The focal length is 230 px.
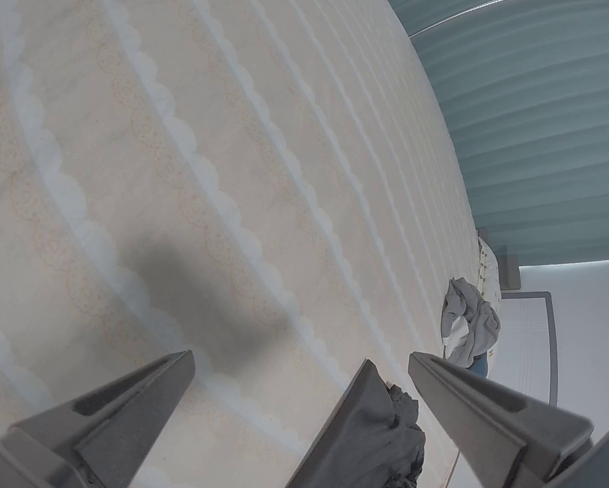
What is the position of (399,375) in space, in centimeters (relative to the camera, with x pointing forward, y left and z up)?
(31.1, -14.4, -19.8)

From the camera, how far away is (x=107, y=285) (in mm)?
96

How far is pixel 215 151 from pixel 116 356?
0.450 feet

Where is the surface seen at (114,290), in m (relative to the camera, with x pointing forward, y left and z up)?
(0.098, 0.097, -0.024)

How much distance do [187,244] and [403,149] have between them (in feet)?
1.331

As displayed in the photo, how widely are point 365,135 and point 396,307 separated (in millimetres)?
240

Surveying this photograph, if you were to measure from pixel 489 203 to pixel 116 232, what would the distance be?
1.831 m

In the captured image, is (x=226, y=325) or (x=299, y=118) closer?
(x=226, y=325)

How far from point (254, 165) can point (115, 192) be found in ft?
0.318

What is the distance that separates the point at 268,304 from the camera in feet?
0.545

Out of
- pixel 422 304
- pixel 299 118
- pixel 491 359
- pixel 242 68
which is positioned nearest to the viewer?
pixel 242 68

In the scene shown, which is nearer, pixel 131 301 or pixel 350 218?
pixel 131 301

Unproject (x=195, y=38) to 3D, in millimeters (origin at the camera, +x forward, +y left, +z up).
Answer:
(135, 84, 161)

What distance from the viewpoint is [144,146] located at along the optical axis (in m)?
0.114

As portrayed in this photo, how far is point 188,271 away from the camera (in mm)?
129

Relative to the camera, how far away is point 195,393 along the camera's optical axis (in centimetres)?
12.0

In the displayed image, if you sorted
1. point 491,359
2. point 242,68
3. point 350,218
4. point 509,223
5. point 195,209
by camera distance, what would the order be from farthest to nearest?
point 509,223 → point 491,359 → point 350,218 → point 242,68 → point 195,209

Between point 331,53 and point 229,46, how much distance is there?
0.175 m

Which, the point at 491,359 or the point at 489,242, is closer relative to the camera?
the point at 491,359

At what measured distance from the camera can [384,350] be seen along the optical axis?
28.0 cm

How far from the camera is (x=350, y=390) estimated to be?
22.1 centimetres

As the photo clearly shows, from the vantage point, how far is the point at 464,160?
4.143 ft

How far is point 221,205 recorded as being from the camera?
0.484ft
